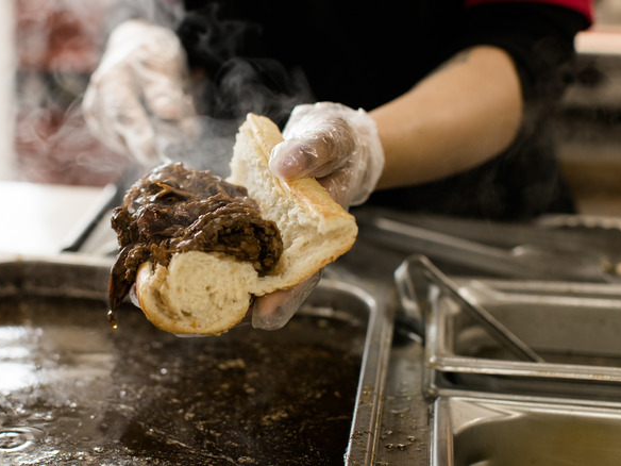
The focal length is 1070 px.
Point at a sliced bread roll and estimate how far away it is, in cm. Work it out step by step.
Location: (230, 278)
Edge pixels: (164, 329), (315, 180)
Apparent size = sqrt((315 - 164)^2 + (329 - 180)^2) = 212 px
Real size: about 14.5 cm
Depth = focal length * real size / apparent size = 1070 * 14.5 / 212 = 73.2 cm
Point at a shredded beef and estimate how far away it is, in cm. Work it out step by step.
Location: (187, 225)
Edge pixels: (115, 229), (272, 222)
Apparent size = sqrt((272 - 115)^2 + (229 - 222)^2) = 157 px
Real size: about 11.0 cm
Depth = focal length * real size / apparent size = 1070 * 11.0 / 157 = 75.0 cm
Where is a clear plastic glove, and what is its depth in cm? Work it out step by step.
Location: (333, 166)
Edge pixels: (273, 328), (346, 106)
Apparent size = sqrt((346 - 273)^2 + (328 - 106)^2) = 234 px
Real size: about 17.5 cm
Depth = focal length * real size / apparent size = 1070 * 17.5 / 234 = 80.0 cm
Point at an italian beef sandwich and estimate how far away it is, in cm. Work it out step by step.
Location: (223, 237)
Edge pixels: (108, 284), (330, 197)
Apparent size = sqrt((330 - 108)^2 + (284 - 197)^2) = 238 px
Real size: about 16.4 cm
Depth = focal length * real size / apparent size = 1070 * 16.4 / 238 = 73.7 cm
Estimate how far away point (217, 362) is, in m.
0.893
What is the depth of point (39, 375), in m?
0.852
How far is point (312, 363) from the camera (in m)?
0.895
